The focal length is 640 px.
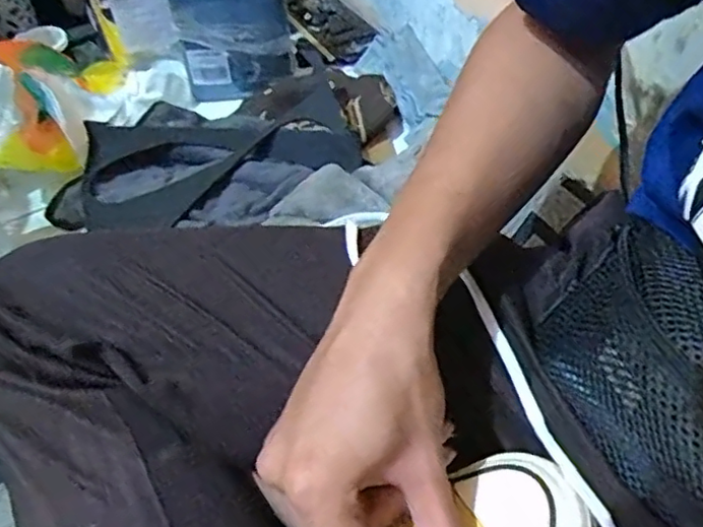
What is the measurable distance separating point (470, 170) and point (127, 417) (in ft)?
0.73

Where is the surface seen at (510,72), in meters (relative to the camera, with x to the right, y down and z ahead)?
(0.091, -0.109, 0.364)

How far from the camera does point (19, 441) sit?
0.36 m

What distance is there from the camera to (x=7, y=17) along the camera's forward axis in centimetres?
81.7

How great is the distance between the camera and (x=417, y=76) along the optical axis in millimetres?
781

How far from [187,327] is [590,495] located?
0.761 ft

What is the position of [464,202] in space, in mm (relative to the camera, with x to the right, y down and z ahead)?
(57, -30, 319)

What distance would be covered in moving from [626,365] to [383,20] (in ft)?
2.10

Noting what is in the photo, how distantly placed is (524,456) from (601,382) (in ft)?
0.18

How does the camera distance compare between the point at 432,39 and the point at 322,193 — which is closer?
the point at 322,193

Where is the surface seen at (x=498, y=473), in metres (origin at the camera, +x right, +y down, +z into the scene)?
(0.072, 0.103, 0.313)

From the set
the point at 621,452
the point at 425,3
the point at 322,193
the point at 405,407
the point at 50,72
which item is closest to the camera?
the point at 405,407

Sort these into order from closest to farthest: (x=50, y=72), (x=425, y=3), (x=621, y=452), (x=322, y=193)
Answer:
(x=621, y=452) → (x=322, y=193) → (x=50, y=72) → (x=425, y=3)

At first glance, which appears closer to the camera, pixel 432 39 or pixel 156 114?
pixel 156 114

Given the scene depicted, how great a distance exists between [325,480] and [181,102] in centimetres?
62.1

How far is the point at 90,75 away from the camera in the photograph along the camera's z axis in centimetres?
72.1

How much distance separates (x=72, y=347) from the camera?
0.35 meters

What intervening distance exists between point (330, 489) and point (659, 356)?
0.17 metres

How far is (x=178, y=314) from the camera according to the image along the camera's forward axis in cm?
37.9

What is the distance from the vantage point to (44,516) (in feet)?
1.14

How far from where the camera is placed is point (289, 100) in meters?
0.69

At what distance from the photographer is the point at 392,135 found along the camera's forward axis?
72.2cm

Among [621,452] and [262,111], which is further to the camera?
[262,111]
